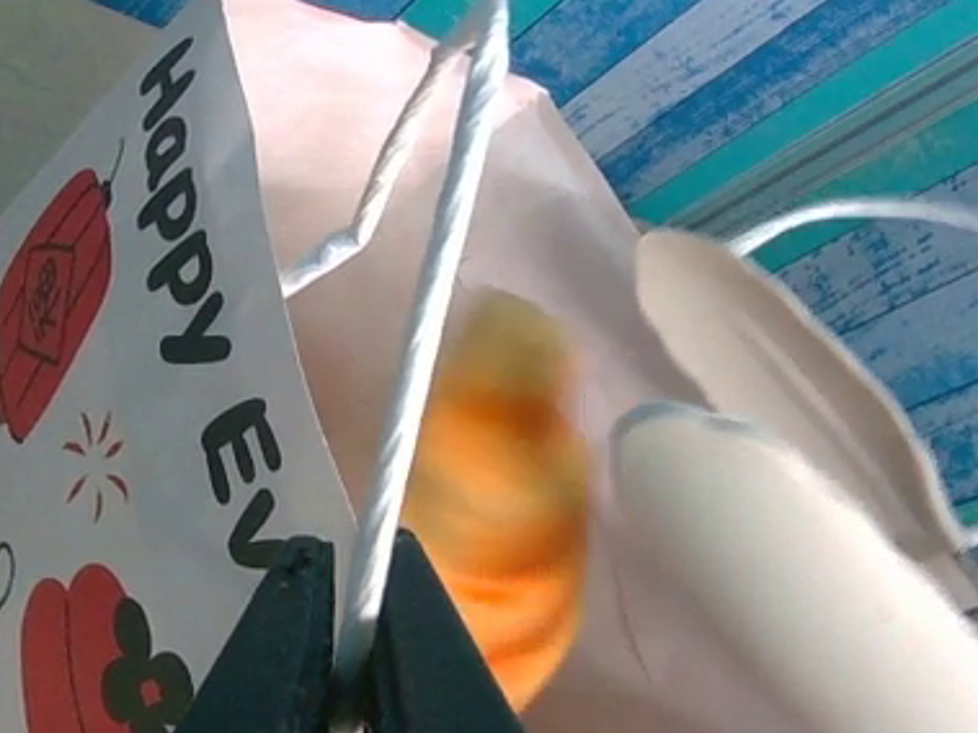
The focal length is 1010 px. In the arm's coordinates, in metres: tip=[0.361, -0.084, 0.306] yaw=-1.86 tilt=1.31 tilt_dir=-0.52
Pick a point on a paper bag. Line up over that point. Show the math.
Paper bag: pixel (656, 723)
Spot straight below the gripper: left of the image
Offset right in the image ≈ 0.170 m
Offset up in the image ≈ 0.040 m
Image right, in the arm's axes = (cos(yaw), sin(yaw)) = (cos(-1.86), sin(-1.86)) = (-0.285, -0.958)
Image up, in the arm's axes = (-sin(yaw), cos(yaw)) = (0.958, -0.285)
Move = offset right × image right + offset up × image up = 0.170 × (-0.285, -0.958) + 0.040 × (0.958, -0.285) = (-0.010, -0.174) m
Goal = tip + move = (0.361, -0.084) + (-0.010, -0.174) = (0.351, -0.258) m
Length of the move = √((-0.010)² + (-0.174)²) = 0.174 m
Lined up to begin with (within 0.02 m)? 0.174 ≥ 0.02, so no
